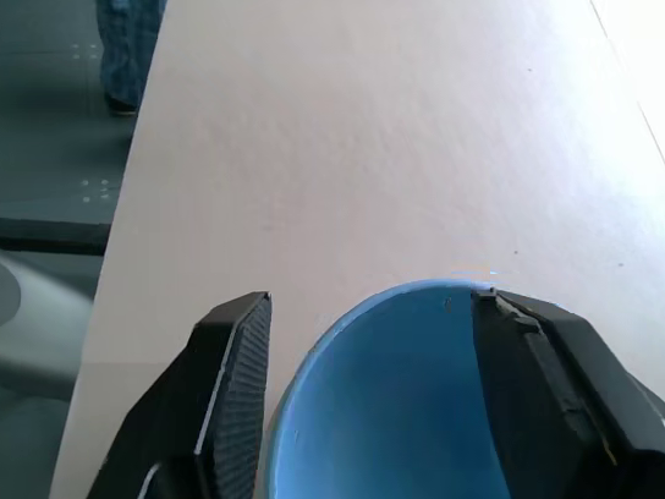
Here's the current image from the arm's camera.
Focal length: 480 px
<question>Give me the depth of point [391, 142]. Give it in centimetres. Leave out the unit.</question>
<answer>30.7</answer>
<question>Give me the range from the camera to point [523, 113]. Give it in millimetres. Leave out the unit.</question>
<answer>351</answer>
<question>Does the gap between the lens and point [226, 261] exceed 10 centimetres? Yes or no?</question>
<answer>Yes.</answer>
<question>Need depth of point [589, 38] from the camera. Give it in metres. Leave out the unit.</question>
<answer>0.424</answer>
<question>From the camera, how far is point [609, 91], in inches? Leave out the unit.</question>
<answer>15.4</answer>
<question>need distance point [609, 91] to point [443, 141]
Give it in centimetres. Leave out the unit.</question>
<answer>18.1</answer>
